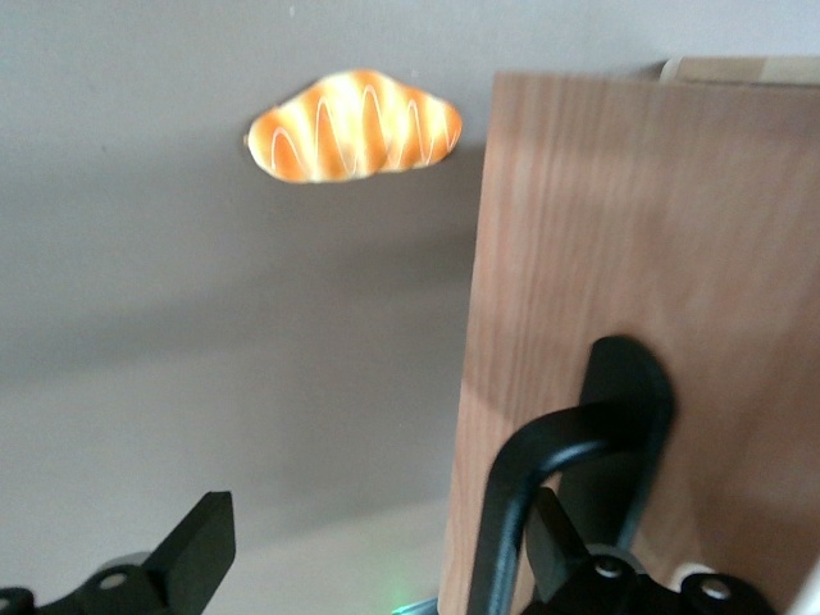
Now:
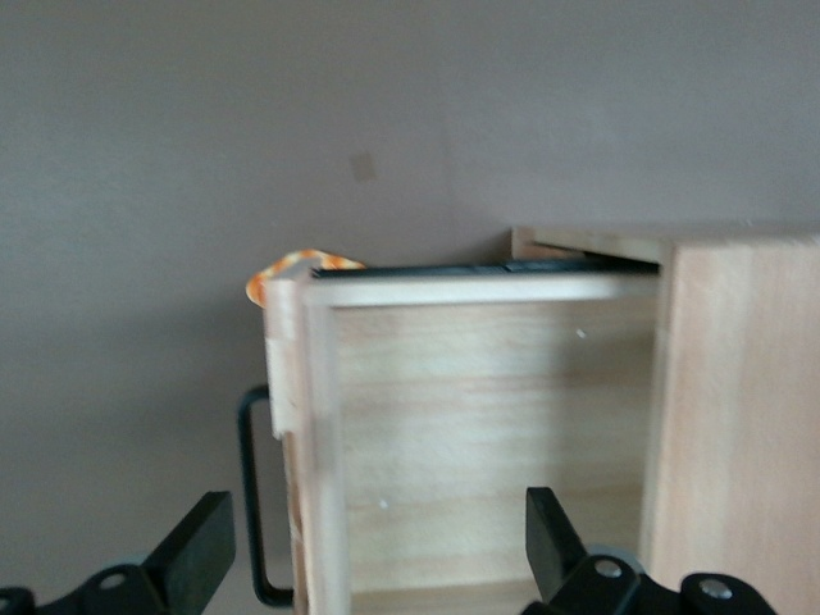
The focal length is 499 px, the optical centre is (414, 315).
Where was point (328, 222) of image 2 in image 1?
[394, 18]
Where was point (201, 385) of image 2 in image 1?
[164, 315]
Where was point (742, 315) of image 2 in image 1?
out of view
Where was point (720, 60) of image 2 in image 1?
out of view
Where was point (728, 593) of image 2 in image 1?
on the gripper
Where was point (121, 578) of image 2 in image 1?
on the gripper
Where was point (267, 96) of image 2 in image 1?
out of view
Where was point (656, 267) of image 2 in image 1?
out of view
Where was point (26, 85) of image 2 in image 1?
out of view
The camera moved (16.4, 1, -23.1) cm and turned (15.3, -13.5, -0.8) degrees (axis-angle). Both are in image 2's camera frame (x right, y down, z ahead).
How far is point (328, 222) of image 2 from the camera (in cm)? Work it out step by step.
Match in image 1: (394, 18)
Lens distortion: small
Corrected for the turn = (394, 18) rotated by (-15.3, 13.5, 0.8) degrees = (512, 174)
Shift in x = 512 - 328 = 184 px
Pixels from centre = 512 - 414 = 98 px
Depth = (focal length · move right - pixels from centre · move ahead) / shift = (499 · 16.4 - 98 · (-23.1)) / 184 = (8183.6 - (-2263.8)) / 184 = 10447.4 / 184 = 56.8 cm
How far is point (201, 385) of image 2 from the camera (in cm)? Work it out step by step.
Match in image 1: (164, 315)
Lens distortion: small
Corrected for the turn = (164, 315) rotated by (-15.3, 13.5, 0.8) degrees = (292, 444)
Shift in x = 292 - 201 = 91 px
Pixels from centre = 292 - 414 = -122 px
Depth = (focal length · move right - pixels from centre · move ahead) / shift = (499 · 16.4 - (-122) · (-23.1)) / 91 = (8183.6 - 2818.2) / 91 = 5365.4 / 91 = 59.0 cm
